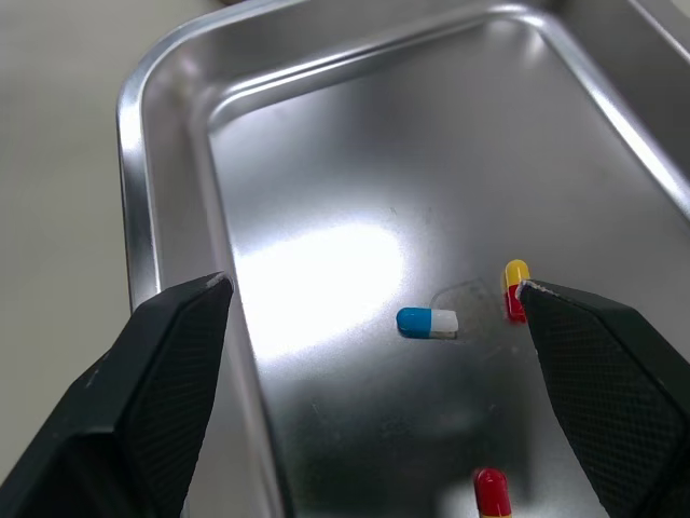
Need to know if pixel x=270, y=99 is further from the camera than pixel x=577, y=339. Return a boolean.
true
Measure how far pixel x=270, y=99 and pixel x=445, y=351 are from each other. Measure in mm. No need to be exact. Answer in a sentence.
The distance separating pixel x=270, y=99 and pixel x=445, y=351 is roughly 131 millimeters.
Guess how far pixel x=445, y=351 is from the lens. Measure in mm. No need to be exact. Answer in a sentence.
The range from the camera to pixel x=445, y=351 is 126 millimeters.
